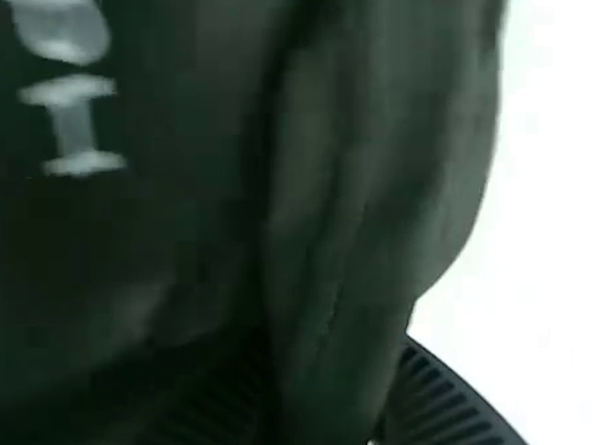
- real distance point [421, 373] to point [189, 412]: 0.041 m
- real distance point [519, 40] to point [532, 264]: 0.049 m
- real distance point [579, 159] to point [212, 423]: 0.087 m
